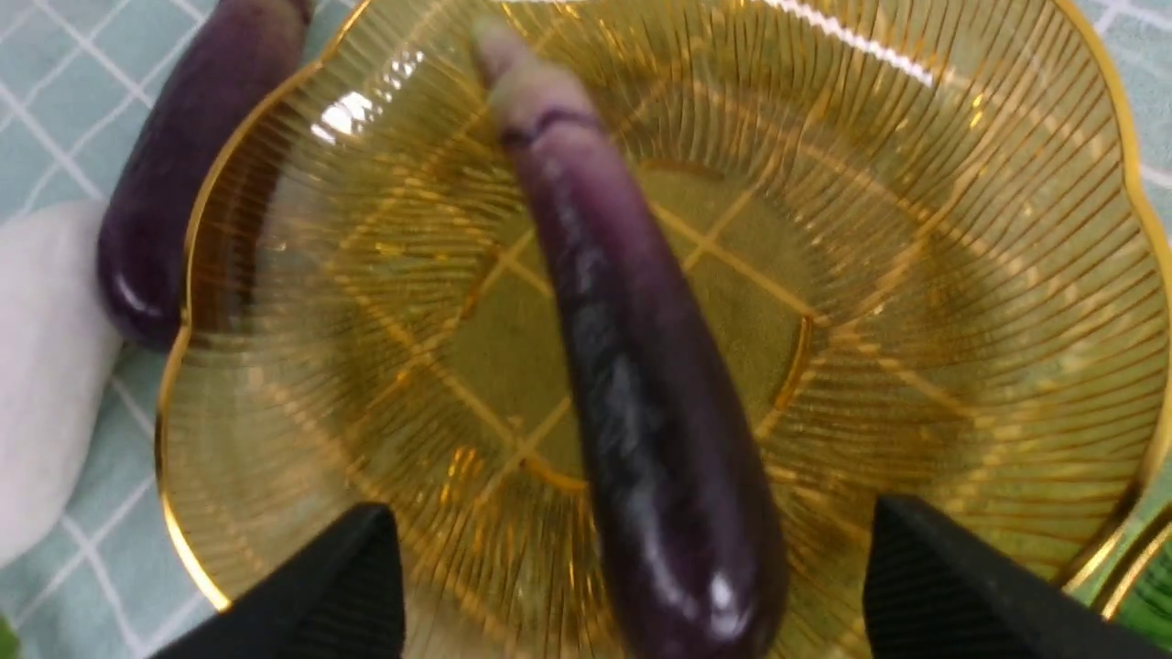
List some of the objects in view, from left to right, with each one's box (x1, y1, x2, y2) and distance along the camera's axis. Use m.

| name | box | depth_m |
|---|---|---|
| white vegetable | [0, 201, 121, 567] | 0.251 |
| purple eggplant | [97, 0, 312, 351] | 0.279 |
| amber glass bowl | [157, 0, 1169, 659] | 0.214 |
| purple eggplant | [475, 22, 788, 659] | 0.165 |

